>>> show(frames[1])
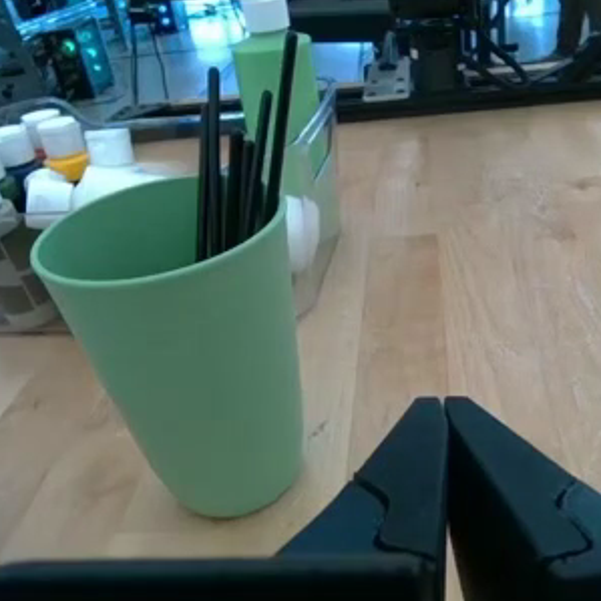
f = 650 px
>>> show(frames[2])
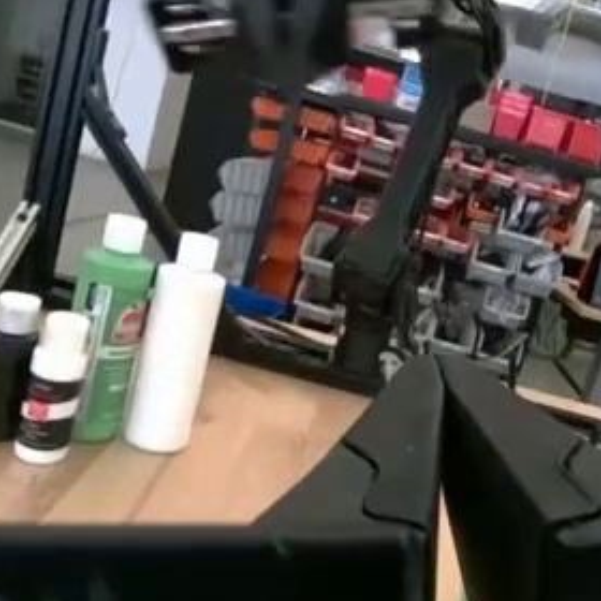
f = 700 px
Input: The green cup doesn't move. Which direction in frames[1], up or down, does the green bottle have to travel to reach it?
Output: Down.
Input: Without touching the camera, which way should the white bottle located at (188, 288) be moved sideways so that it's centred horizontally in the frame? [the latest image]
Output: Right.
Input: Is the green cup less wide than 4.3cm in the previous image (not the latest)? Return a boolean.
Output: False
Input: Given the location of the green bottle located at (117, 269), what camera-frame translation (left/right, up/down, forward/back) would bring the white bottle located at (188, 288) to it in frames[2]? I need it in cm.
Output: 4.5cm to the left, 1.4cm up, 1.4cm back.
